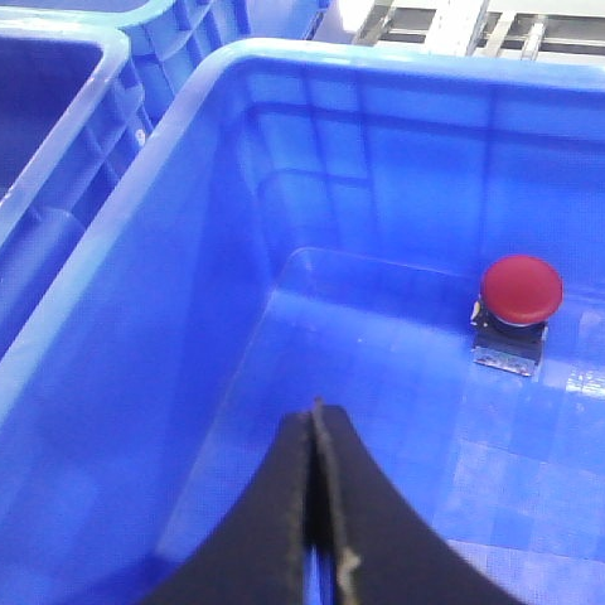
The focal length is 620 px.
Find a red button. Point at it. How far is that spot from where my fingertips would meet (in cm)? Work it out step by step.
Where the fingertips would meet: at (314, 457), depth ≈ 11.7 cm
Red button: at (521, 289), depth ≈ 29.3 cm
Forward = object depth − fingertip depth = 29.3 − 11.7 = 17.6 cm
Right of the fingertips ≈ 9.9 cm
Down from the fingertips ≈ -3.2 cm
Straight-line distance = √(forward² + right² + down²) = √(17.6² + 9.9² + (-3.2)²) = 20.4 cm
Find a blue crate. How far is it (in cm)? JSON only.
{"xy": [294, 245], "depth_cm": 41.0}
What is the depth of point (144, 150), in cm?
27.3
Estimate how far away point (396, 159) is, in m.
0.317
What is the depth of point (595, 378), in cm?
33.5
